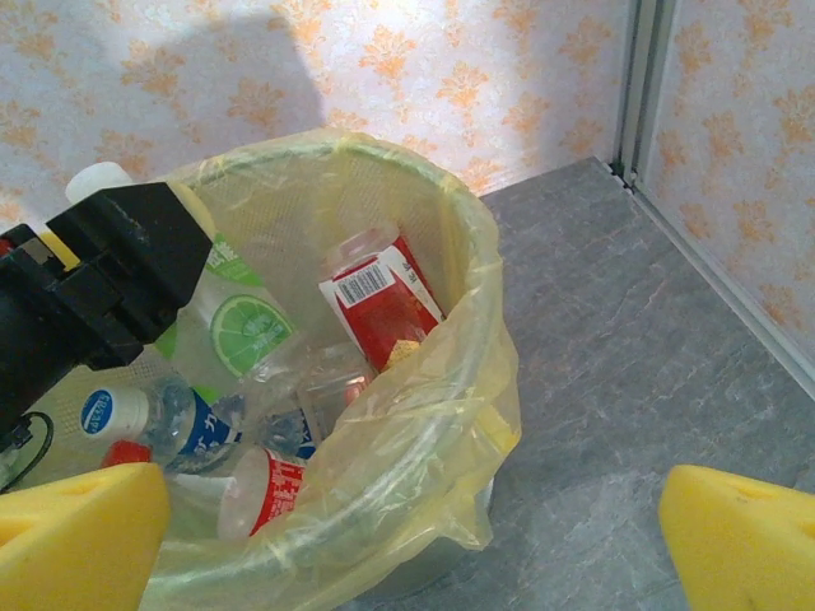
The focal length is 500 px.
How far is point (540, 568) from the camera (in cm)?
39.8
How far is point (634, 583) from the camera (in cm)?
37.8
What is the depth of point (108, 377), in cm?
31.3
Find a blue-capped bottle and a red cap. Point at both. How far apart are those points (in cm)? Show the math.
Blue-capped bottle: pixel (166, 416), depth ≈ 29.4 cm
Red cap: pixel (122, 452), depth ≈ 26.6 cm
Gap across the image ≈ 1.6 cm
Depth gap = 29.4 - 26.6 = 2.8 cm
Distance = √(gap across the image² + depth gap²) = √(1.6² + 2.8²) = 3.2 cm
